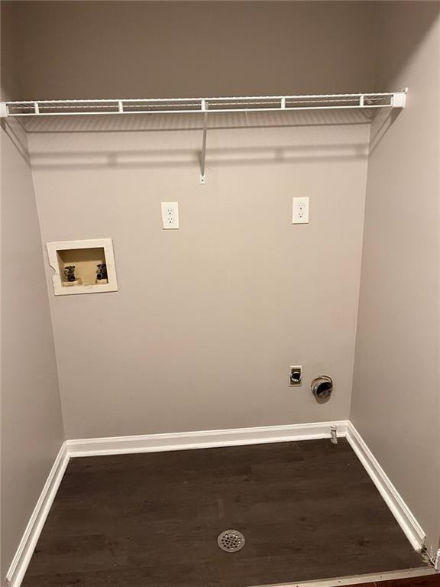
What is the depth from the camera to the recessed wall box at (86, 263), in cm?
186.3
